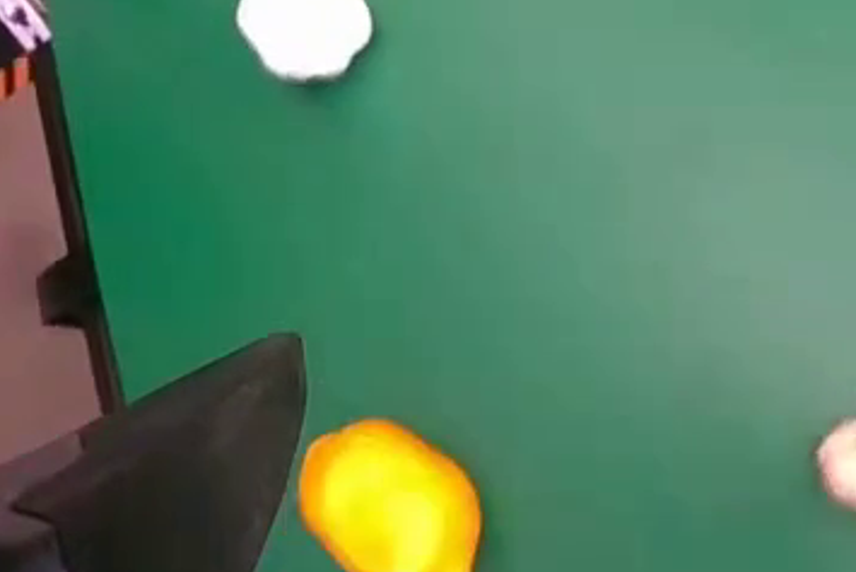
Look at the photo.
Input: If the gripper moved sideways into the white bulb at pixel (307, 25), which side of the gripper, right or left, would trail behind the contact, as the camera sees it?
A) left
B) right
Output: B
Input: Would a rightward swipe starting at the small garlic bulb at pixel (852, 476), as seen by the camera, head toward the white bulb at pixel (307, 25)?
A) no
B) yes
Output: A
